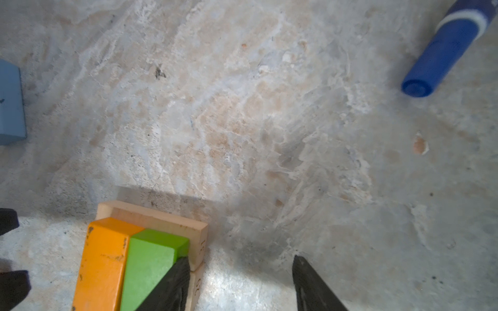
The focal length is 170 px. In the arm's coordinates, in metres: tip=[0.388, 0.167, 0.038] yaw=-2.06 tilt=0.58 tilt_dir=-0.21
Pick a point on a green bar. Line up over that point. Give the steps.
Green bar: pixel (150, 258)
Spot straight below the gripper: (243, 251)
Offset right in the image ≈ -0.048 m
Offset up in the image ≈ 0.004 m
Image right, in the arm's axes = (cos(yaw), sin(yaw)) = (cos(-2.06), sin(-2.06)) = (-0.470, -0.883)
Image up, in the arm's axes = (-sin(yaw), cos(yaw)) = (0.883, -0.470)
Move = offset right * image right + offset up * image up = -0.048 * (-0.470, -0.883) + 0.004 * (0.883, -0.470) = (0.026, 0.041) m
Goal = tip + move = (0.388, 0.167) + (0.026, 0.041) = (0.414, 0.208) m
Length of the move = sqrt(0.026^2 + 0.041^2) = 0.049 m
Lined up before the move (within 0.02 m)? 0.049 >= 0.02, so no
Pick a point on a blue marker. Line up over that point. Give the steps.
Blue marker: pixel (444, 51)
Spot straight below the gripper: (243, 251)
Offset right in the image ≈ 0.104 m
Offset up in the image ≈ 0.104 m
Image right, in the arm's axes = (cos(yaw), sin(yaw)) = (cos(-2.06), sin(-2.06)) = (-0.470, -0.883)
Image up, in the arm's axes = (-sin(yaw), cos(yaw)) = (0.883, -0.470)
Move = offset right * image right + offset up * image up = 0.104 * (-0.470, -0.883) + 0.104 * (0.883, -0.470) = (0.043, -0.141) m
Goal = tip + move = (0.388, 0.167) + (0.043, -0.141) = (0.431, 0.026) m
Length of the move = sqrt(0.043^2 + (-0.141)^2) = 0.147 m
Lined up before the move (within 0.02 m)? 0.147 >= 0.02, so no
